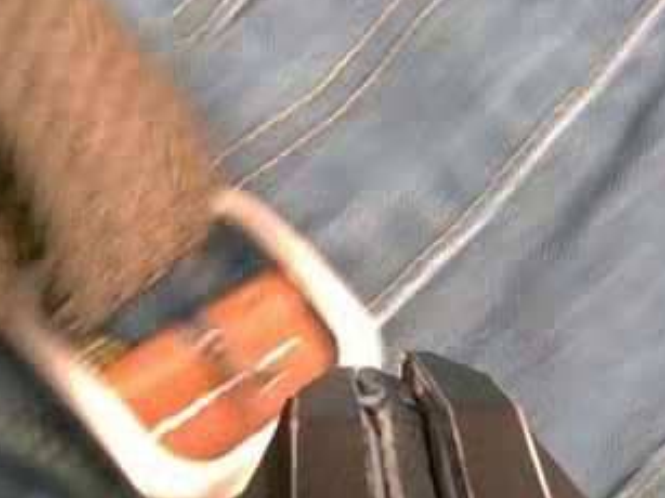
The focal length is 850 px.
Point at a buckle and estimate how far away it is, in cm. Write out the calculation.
Pixel: (185, 408)
Opposite edges: (90, 432), (308, 245)
Size in pixels = sqrt((308 - 90)^2 + (432 - 245)^2) = 287 px
Actual size ≈ 4.4 cm
Distance from the camera = focal length * actual size / size in pixels = 850 * 4.4 / 287 = 13.0 cm
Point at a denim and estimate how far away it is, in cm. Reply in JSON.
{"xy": [657, 130], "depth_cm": 17.2}
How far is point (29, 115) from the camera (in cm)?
12.7
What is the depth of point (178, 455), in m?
0.12
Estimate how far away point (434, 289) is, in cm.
15.0
